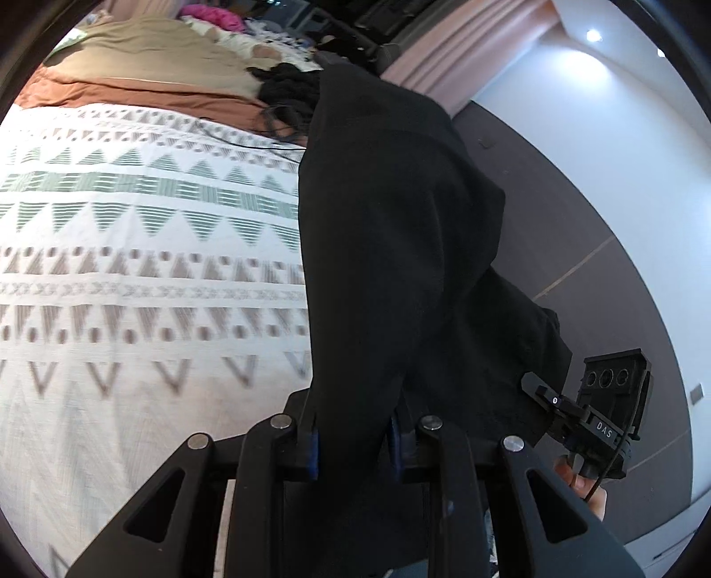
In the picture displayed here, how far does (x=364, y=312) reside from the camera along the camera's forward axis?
88 millimetres

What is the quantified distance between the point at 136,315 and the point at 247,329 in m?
0.147

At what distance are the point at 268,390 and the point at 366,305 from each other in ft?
0.863

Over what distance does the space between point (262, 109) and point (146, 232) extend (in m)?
0.623

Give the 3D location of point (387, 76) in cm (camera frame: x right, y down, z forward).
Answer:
(20.0, -133.7, 122.1)

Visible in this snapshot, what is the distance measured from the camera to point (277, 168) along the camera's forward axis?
62.0 cm

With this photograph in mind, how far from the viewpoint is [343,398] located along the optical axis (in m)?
0.088

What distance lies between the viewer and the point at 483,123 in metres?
1.526

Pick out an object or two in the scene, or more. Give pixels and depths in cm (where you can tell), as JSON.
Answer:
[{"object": "tan blanket", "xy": [147, 62]}, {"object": "rust-brown sheet", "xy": [133, 91]}, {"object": "patterned bedspread", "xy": [133, 276], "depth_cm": 26.2}]

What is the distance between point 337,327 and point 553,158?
1.917 m

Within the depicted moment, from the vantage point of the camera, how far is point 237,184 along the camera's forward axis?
49.8 cm

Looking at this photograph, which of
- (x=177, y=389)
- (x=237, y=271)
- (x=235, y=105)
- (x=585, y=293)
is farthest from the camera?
(x=585, y=293)

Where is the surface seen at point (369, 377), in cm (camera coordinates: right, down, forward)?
(0.5, 2.5, 8.9)

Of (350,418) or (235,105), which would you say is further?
(235,105)

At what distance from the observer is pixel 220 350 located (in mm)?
294

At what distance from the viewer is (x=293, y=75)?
26.48 inches

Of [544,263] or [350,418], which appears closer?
[350,418]

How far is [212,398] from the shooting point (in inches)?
10.12
